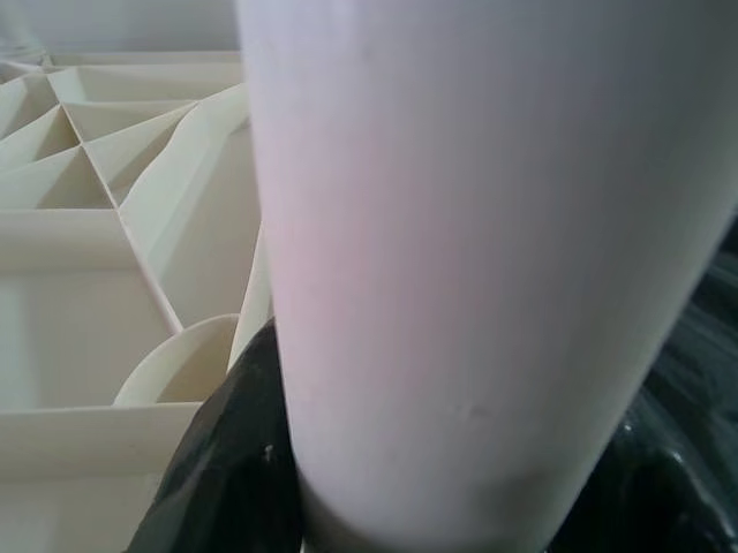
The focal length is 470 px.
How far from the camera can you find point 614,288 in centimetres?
4.8

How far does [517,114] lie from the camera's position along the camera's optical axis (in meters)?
0.04

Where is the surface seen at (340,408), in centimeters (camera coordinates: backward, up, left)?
(-5.2, -1.5, 0.3)

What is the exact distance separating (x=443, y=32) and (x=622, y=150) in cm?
1.9

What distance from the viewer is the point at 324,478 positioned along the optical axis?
57 mm

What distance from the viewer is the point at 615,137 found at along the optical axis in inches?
1.58

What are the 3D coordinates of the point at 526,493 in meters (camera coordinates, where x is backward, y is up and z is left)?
(-0.053, -0.025, -0.018)

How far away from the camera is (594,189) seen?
0.139ft

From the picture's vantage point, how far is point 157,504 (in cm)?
5.5

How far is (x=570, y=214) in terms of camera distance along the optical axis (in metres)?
0.04

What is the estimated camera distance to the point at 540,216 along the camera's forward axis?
0.143 ft

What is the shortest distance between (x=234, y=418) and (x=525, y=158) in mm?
46

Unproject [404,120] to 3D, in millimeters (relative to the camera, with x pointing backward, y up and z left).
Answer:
(-41, 13, -3)

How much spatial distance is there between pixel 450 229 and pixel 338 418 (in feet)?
0.08

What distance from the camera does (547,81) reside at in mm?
39

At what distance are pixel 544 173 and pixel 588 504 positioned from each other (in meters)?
0.04
